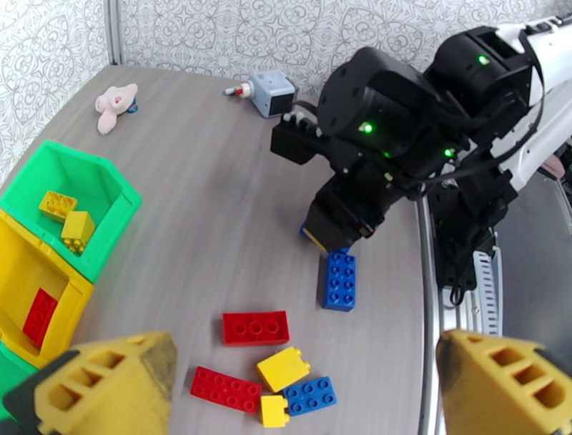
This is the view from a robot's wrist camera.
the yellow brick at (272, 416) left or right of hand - Left
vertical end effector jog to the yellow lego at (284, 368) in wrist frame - 15.6 cm down
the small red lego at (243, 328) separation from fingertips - 20.1 cm
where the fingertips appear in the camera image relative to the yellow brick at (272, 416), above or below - Above
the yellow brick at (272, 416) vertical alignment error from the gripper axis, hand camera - 17.7 cm down
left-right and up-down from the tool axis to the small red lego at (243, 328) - 5.7 cm left; 14.4 cm down
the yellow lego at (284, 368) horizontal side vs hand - Left
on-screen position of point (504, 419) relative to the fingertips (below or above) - Below
